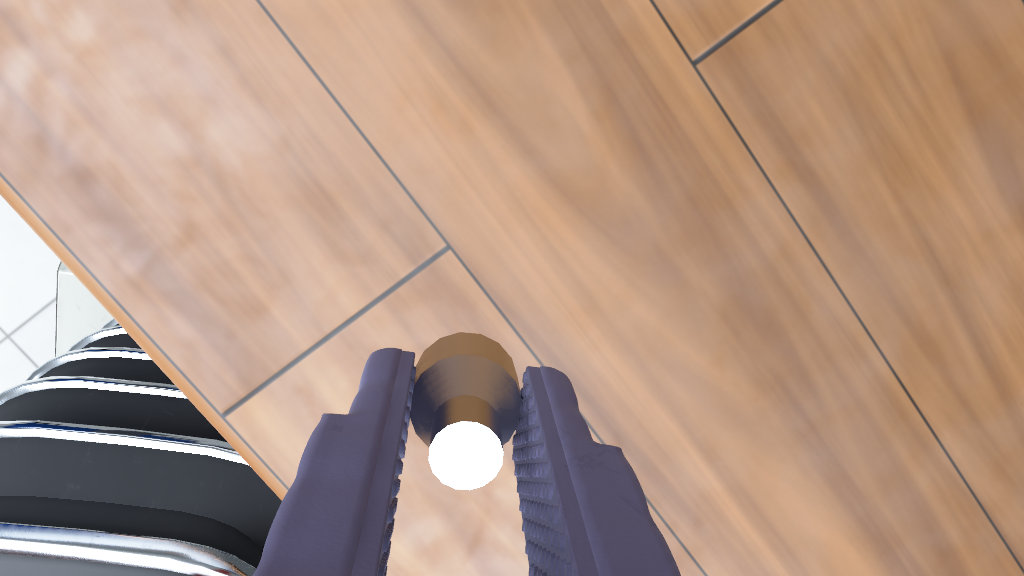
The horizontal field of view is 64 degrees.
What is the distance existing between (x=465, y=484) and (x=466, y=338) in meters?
0.045

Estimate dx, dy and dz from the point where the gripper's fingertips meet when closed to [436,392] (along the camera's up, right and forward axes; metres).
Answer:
(0.005, -0.006, -0.016)

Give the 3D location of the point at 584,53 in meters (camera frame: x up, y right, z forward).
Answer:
(0.098, 0.030, 0.342)

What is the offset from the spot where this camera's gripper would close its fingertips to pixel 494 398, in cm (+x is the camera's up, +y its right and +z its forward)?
(0.3, 0.8, -1.6)

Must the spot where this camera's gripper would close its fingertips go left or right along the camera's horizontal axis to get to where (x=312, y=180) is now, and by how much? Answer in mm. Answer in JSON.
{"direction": "left", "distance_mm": 73}

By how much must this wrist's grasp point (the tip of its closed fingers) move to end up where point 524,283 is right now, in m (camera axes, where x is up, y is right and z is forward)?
(0.031, 0.017, 0.158)

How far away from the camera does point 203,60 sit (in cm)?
33.3

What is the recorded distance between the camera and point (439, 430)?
17.3cm

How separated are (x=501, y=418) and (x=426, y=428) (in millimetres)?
18

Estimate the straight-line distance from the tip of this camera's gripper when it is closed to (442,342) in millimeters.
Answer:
17

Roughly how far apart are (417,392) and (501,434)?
1.00 inches

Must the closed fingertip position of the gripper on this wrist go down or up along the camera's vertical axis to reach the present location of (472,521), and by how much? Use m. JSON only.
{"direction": "down", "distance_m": 0.083}

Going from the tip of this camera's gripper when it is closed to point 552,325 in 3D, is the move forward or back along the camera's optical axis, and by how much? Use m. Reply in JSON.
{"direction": "forward", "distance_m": 0.163}

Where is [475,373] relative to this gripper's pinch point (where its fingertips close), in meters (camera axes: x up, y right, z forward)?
(0.009, 0.003, -0.014)

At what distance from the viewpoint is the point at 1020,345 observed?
15.19 inches

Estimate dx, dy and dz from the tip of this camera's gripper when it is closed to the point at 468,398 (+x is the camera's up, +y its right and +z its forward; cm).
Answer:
(0.4, 0.2, -2.1)

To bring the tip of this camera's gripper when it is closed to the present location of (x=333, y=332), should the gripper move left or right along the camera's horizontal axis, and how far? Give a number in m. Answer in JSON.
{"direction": "left", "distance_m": 0.068}

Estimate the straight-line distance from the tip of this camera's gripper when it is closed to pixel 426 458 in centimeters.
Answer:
18.4

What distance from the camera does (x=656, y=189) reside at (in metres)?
0.358

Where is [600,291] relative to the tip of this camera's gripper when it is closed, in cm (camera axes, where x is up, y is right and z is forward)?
(2.7, 5.2, 16.1)
